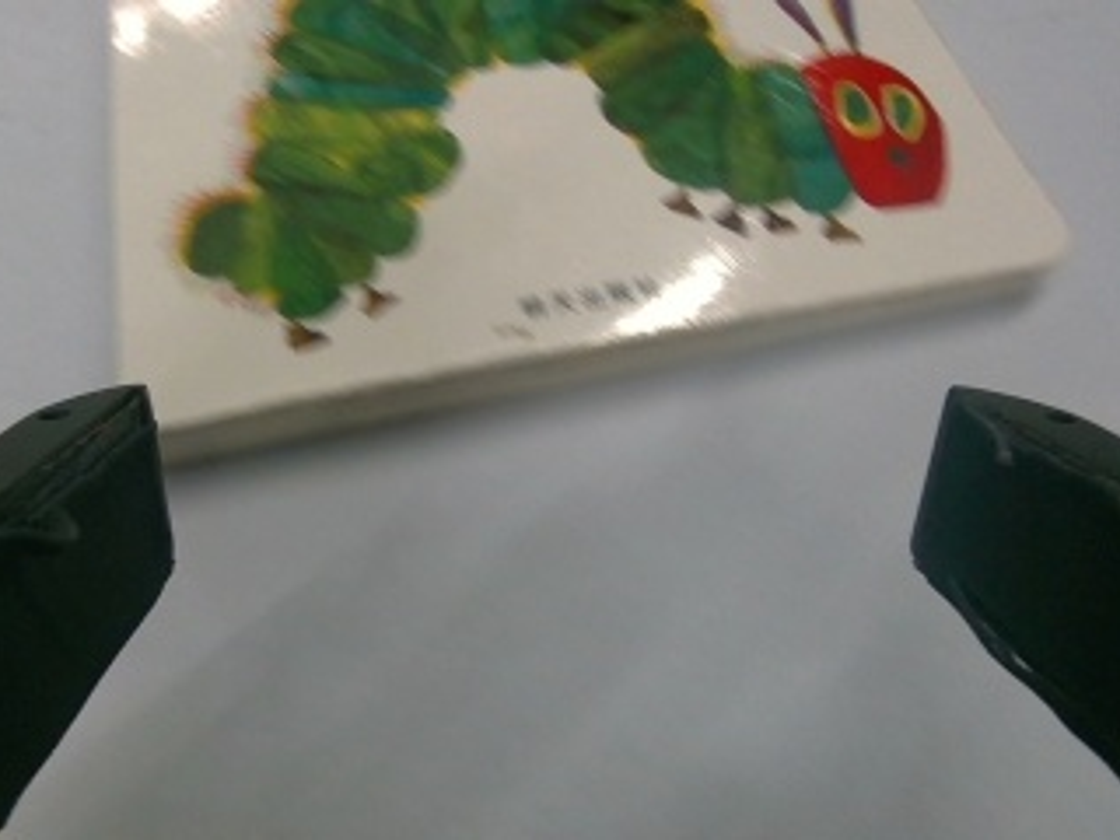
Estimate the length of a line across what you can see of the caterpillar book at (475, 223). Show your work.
True size ≈ 18.1 cm
Opposite edges: (118, 233), (1053, 209)
Size in the image = √((1053 - 118)² + (233 - 209)²) = 935 px
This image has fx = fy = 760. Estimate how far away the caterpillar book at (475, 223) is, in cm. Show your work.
Depth = focal length · true size / size in the image = 760 · 18.1 / 935 = 14.7 cm
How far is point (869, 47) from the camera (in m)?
0.167
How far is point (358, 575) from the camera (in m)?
0.132
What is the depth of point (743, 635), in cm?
12.8
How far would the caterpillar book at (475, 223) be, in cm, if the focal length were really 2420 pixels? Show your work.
Depth = focal length · true size / size in the image = 2420 · 18.1 / 935 = 46.8 cm
